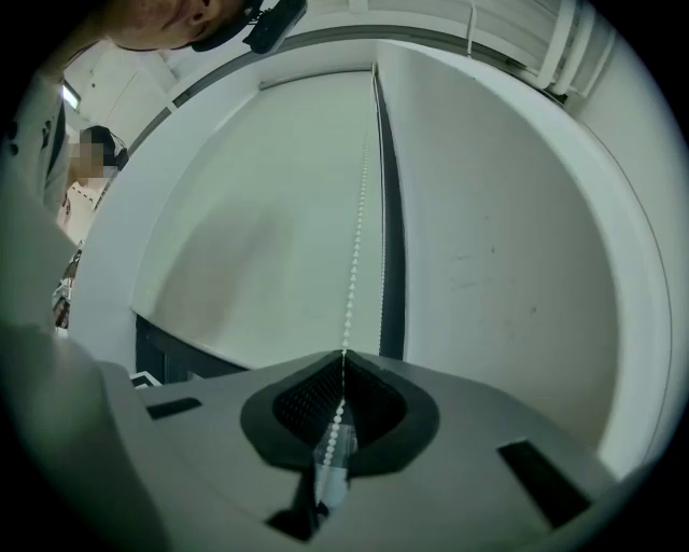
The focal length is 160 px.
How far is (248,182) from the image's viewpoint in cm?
32.4

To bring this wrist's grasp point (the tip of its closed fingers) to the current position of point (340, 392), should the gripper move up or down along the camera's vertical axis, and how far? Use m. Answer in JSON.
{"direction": "down", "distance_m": 0.028}

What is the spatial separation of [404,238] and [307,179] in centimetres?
22.7

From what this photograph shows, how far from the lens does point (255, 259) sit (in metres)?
0.266

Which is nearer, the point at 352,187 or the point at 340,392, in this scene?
the point at 340,392

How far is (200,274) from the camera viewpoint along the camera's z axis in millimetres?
273

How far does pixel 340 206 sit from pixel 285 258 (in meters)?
0.132

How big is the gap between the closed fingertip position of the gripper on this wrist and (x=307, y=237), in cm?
20.5

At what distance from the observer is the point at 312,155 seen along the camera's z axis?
0.325 m

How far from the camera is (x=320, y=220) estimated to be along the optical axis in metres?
0.273

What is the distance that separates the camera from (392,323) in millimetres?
225

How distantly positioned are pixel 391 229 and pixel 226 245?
31.7cm

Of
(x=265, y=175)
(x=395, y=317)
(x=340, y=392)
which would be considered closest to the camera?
(x=340, y=392)

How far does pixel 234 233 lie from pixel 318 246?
18.7 centimetres

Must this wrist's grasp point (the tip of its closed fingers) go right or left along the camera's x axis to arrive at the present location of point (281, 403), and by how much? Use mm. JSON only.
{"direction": "left", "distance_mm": 19}

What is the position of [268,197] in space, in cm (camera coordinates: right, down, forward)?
(-16.1, -15.8, 30.1)

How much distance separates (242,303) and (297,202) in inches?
8.24

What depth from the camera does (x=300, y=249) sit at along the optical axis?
0.858ft

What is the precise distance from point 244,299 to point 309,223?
171 mm

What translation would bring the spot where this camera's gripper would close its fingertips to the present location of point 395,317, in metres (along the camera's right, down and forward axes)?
(0.079, 0.010, 0.120)

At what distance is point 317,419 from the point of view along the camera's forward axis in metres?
0.071

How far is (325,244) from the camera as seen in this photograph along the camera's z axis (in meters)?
0.260

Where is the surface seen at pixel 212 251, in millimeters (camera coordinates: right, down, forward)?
(-279, -46, 283)

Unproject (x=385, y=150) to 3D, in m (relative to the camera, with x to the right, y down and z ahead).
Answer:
(0.092, -0.287, 0.320)

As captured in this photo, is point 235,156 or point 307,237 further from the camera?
point 235,156

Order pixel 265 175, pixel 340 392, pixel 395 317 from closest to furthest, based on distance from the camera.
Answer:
pixel 340 392, pixel 395 317, pixel 265 175

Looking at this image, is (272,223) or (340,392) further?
(272,223)
